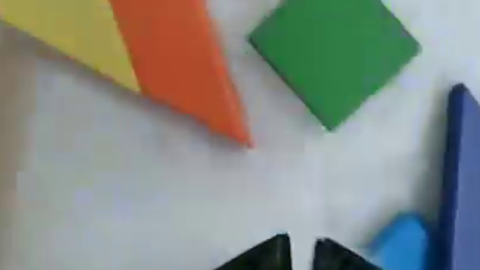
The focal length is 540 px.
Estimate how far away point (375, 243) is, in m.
0.164
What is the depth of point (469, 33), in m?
0.160
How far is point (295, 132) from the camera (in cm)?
16.4
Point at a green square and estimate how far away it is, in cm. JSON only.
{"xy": [333, 40], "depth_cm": 15.2}
